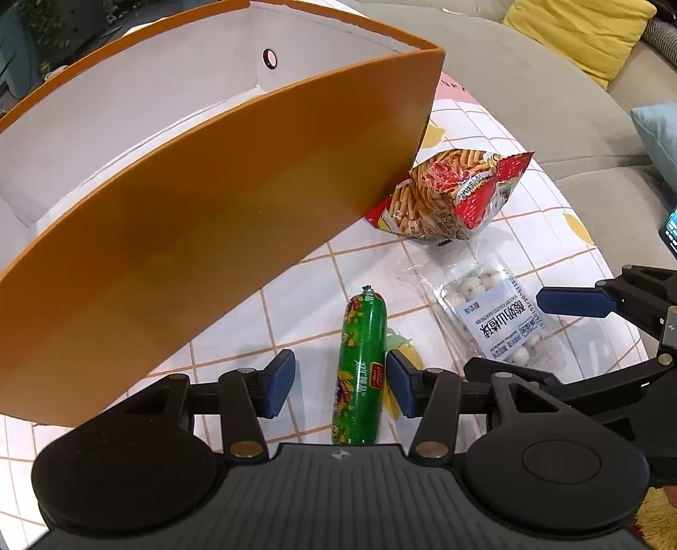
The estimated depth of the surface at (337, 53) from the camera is 7 in.
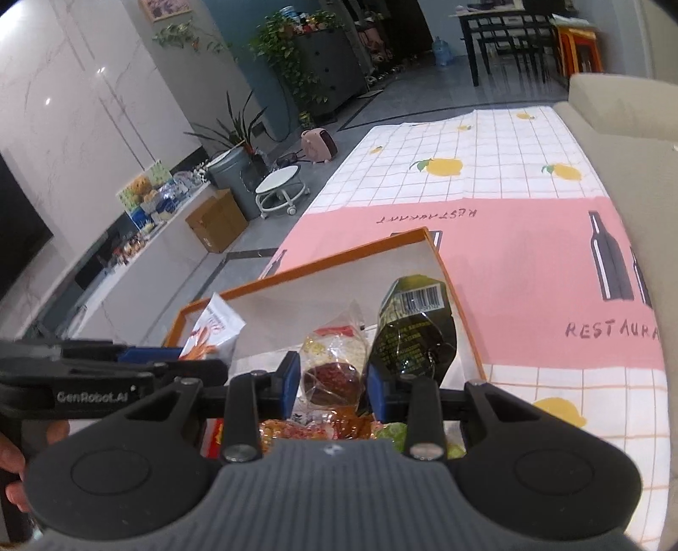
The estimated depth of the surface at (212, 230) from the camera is 62 in.
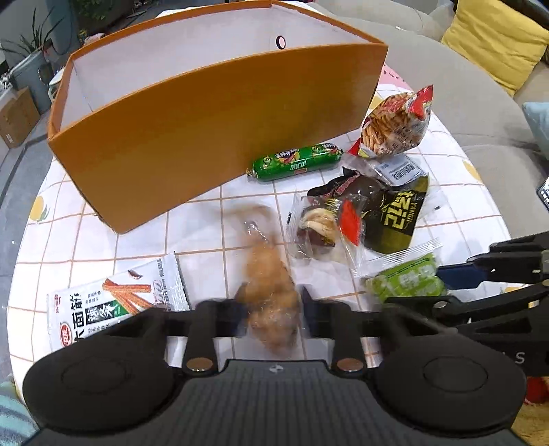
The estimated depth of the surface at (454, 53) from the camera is 24 in.
